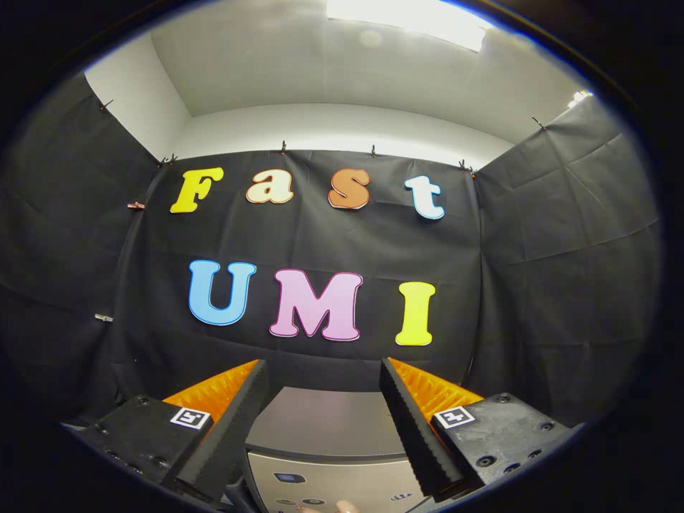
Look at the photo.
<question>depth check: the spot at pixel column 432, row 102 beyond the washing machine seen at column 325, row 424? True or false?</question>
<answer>true</answer>
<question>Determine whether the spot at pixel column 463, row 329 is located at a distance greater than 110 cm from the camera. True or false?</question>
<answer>false</answer>
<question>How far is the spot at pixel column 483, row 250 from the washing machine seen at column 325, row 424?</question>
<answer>~107.5 cm</answer>
